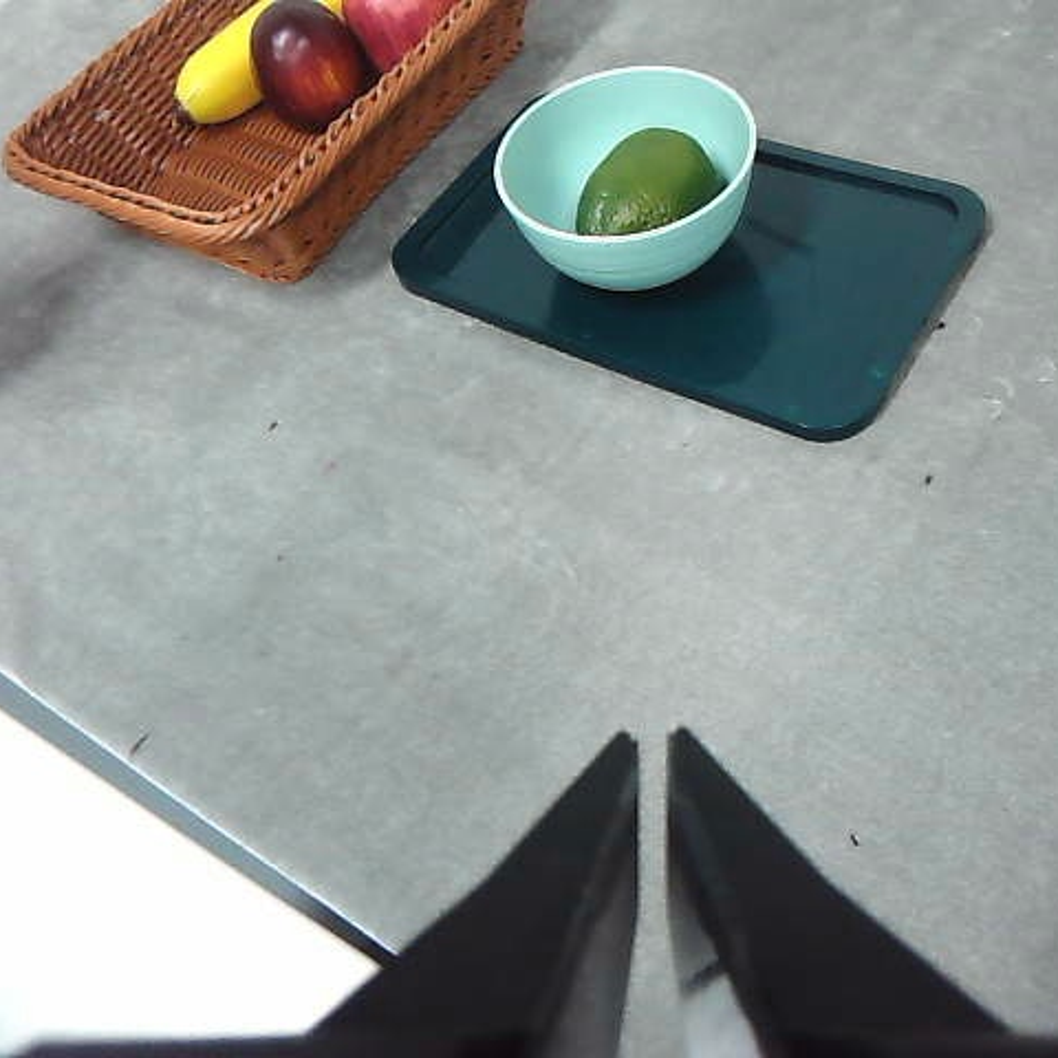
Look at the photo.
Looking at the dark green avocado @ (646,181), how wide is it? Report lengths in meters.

0.067 meters

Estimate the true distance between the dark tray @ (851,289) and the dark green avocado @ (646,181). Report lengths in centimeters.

10.7 centimeters

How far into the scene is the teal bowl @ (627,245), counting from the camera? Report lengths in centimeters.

42.6 centimeters

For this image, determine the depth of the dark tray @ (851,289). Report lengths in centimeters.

46.4 centimeters

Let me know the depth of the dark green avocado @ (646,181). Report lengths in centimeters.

44.6 centimeters

